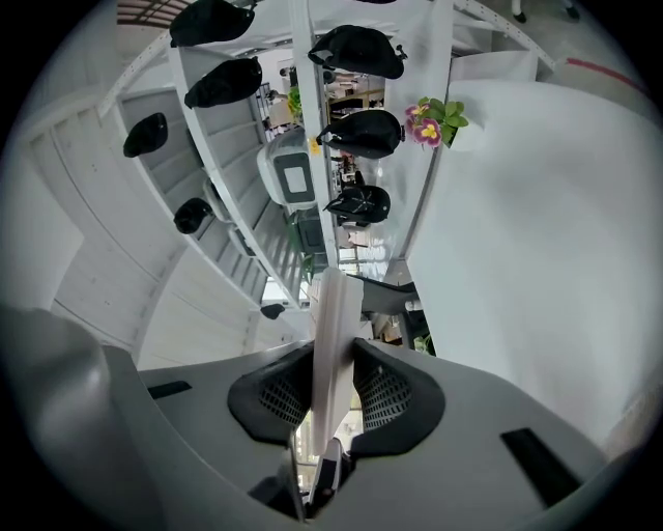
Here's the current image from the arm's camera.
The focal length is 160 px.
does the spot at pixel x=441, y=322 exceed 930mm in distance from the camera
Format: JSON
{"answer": false}

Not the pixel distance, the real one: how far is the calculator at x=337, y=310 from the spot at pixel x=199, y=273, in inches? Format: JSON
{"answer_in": 94.5}

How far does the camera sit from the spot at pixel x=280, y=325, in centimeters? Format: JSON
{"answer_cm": 396.7}

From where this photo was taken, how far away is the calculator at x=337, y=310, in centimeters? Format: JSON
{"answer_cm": 9.4}

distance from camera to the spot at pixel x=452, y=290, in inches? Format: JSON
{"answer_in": 13.9}

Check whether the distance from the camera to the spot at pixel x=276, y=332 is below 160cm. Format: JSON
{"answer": false}

